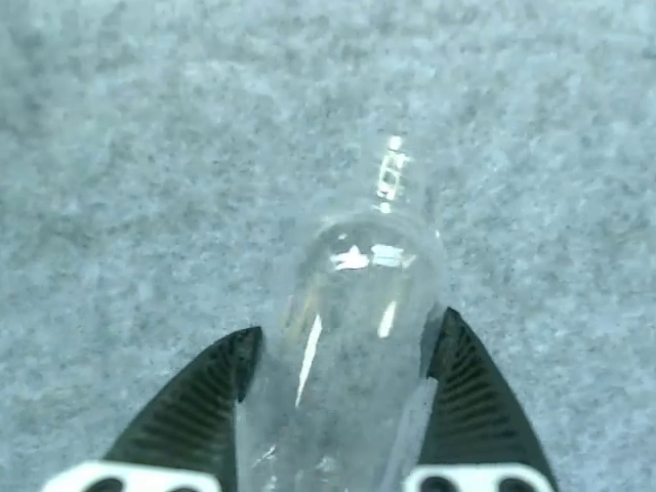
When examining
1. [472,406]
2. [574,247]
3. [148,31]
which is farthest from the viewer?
[574,247]

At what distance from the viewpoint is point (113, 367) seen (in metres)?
0.13

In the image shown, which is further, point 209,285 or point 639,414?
point 639,414

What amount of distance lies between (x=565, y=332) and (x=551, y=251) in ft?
0.09

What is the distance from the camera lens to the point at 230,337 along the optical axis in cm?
11.6

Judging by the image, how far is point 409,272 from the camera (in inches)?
4.94

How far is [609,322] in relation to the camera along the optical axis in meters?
0.14

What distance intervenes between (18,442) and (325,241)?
0.349ft

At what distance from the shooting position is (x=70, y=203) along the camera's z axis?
120mm

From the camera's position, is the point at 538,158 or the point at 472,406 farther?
the point at 538,158

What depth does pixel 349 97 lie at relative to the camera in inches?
4.75

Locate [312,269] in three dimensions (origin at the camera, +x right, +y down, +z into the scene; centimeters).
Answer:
(-0.7, 0.6, 12.4)

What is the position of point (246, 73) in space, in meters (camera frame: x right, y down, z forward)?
(-0.024, -0.044, 0.117)

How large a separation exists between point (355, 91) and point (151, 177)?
58mm

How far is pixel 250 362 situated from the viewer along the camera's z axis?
4.38 inches

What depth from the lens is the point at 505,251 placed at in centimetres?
13.3

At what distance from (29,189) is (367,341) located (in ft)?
0.32

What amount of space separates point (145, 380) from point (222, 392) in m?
0.05

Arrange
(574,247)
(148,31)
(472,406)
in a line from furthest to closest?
(574,247), (148,31), (472,406)

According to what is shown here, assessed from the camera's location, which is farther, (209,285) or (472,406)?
(209,285)

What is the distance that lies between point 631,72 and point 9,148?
0.16 metres

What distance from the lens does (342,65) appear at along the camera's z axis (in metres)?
0.12

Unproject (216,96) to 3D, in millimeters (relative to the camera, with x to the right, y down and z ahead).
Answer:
(-31, -38, 118)
